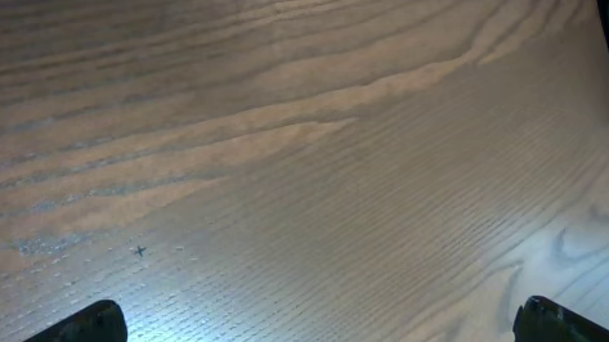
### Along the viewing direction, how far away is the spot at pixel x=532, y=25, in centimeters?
Looks like 39.4 centimeters.

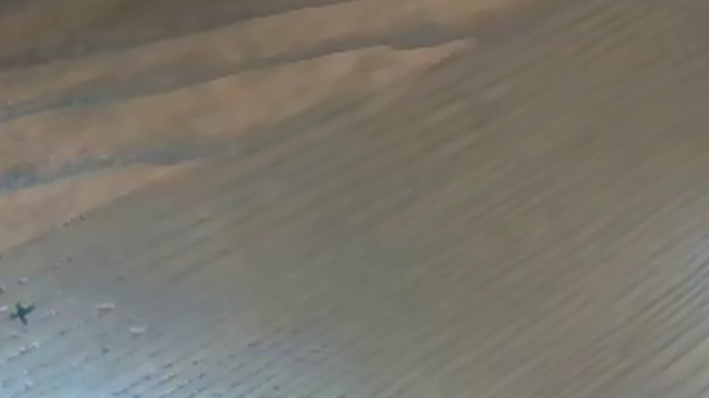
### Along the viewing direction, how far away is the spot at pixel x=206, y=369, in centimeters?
Looks like 23.8 centimeters.

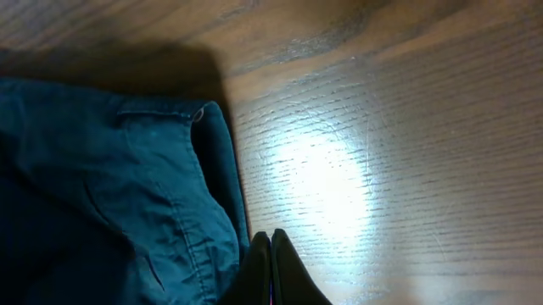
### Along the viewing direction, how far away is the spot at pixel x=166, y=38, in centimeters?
Looks like 16.6 centimeters.

